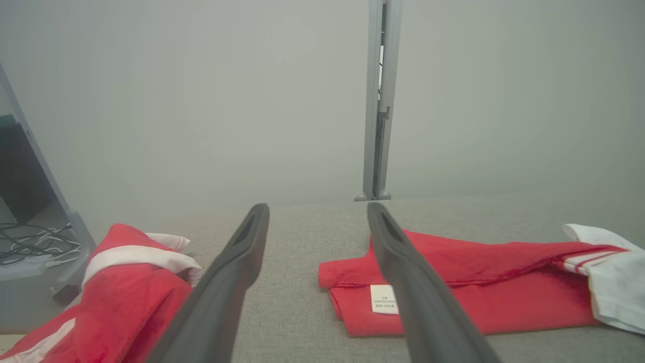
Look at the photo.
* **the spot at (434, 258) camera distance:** 26.4 cm
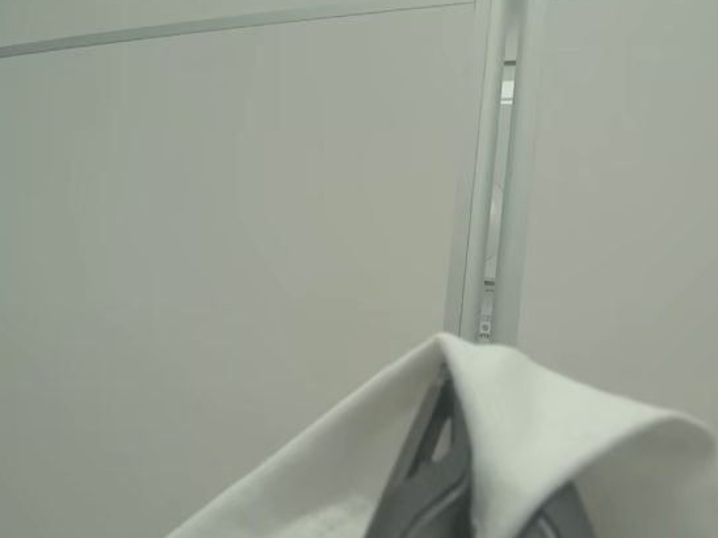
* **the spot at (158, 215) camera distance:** 84.9 cm
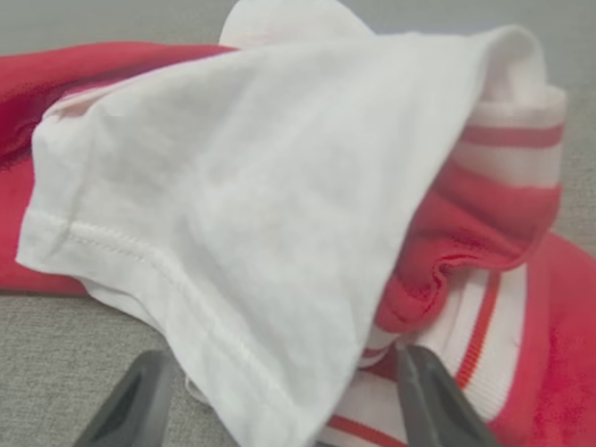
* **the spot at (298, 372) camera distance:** 10.9 cm
